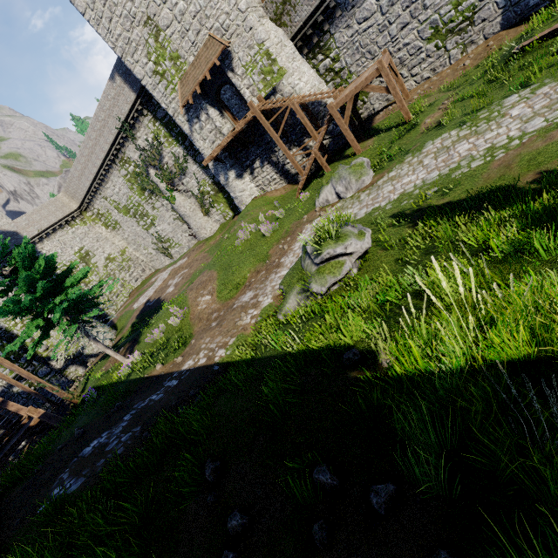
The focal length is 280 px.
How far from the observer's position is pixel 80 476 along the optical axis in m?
7.33

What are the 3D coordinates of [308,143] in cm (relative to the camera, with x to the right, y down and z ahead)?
(214, -995, 2048)

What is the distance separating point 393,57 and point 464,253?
18.0m

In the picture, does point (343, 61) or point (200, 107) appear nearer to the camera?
point (343, 61)

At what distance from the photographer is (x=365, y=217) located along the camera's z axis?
36.0 feet

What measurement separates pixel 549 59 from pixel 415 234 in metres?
8.97

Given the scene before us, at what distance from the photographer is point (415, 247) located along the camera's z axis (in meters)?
7.56

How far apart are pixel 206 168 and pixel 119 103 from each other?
9.51m

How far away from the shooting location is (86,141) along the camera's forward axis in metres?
30.6

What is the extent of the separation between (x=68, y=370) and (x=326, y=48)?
33364 mm

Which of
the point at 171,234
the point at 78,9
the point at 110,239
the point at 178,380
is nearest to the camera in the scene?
the point at 178,380

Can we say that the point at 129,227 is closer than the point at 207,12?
No

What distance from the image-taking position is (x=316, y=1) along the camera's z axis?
16766mm

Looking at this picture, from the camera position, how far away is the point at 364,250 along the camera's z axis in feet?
27.8

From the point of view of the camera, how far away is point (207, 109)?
2141 centimetres

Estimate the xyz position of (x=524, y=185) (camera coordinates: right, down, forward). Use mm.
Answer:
(5725, -2186, 6508)

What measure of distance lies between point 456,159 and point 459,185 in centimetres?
178

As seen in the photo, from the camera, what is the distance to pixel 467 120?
10.7 m

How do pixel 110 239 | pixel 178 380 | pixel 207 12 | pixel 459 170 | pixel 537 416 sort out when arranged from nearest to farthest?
pixel 537 416, pixel 459 170, pixel 178 380, pixel 207 12, pixel 110 239

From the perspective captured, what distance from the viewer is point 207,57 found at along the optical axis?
1875cm

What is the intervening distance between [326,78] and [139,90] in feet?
54.8

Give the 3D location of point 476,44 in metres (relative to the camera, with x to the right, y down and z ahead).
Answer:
(10.77, -12.76, 15.21)
